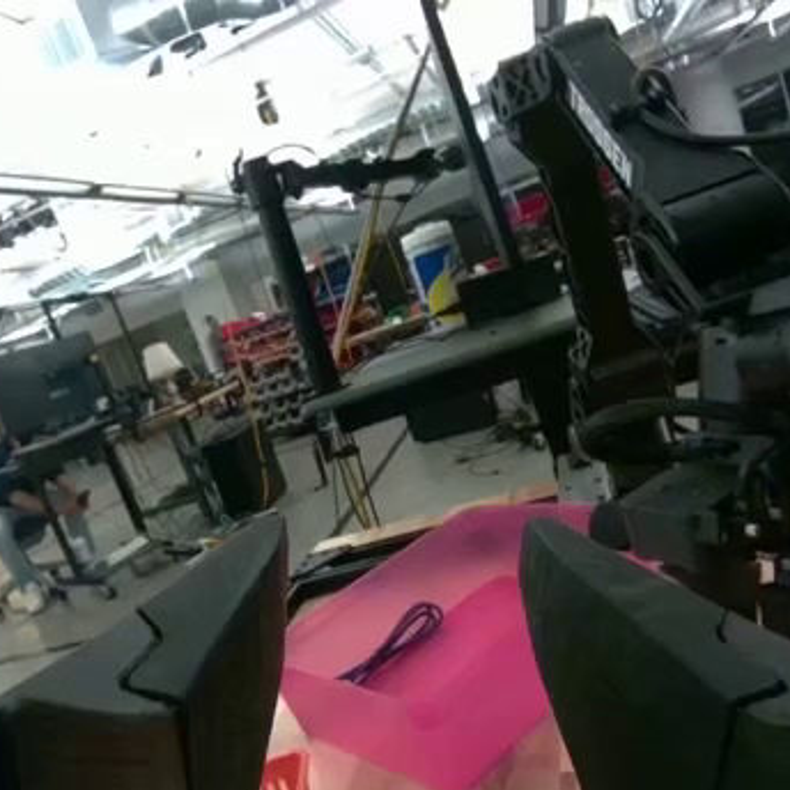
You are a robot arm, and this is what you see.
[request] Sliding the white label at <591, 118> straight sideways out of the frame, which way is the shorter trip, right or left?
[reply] right
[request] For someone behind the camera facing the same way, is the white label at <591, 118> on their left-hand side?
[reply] no
